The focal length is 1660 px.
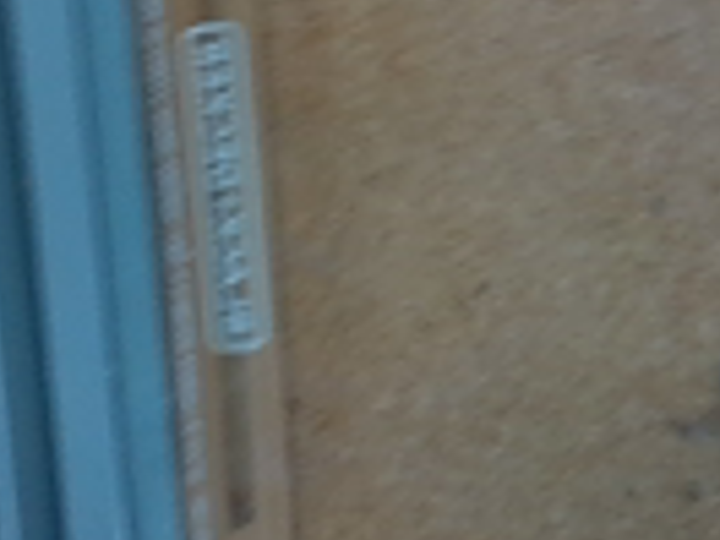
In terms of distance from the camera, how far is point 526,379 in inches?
13.68

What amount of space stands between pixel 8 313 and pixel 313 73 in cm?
9.0

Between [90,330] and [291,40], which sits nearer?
[90,330]

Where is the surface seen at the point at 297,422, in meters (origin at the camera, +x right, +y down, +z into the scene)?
(-0.014, 0.035, 0.381)

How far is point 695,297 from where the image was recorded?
32.5 cm

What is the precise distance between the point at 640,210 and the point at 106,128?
4.14 inches

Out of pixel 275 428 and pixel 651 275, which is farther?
pixel 275 428

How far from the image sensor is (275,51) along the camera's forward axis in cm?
36.5

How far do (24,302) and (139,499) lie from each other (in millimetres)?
44

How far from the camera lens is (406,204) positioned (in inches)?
13.98

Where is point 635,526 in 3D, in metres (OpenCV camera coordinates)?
(0.056, 0.052, 0.341)

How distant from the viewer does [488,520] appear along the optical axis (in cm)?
35.9

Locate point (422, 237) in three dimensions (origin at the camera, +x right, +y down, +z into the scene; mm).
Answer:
(13, -7, 355)

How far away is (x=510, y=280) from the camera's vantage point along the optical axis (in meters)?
0.35

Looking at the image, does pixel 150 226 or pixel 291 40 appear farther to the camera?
pixel 291 40

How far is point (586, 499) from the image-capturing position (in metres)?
0.35

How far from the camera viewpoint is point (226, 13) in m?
0.36

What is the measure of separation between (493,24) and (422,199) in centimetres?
4.1

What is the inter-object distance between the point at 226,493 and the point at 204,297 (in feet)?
0.22

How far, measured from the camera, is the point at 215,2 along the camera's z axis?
0.35m

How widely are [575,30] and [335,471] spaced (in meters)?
0.12
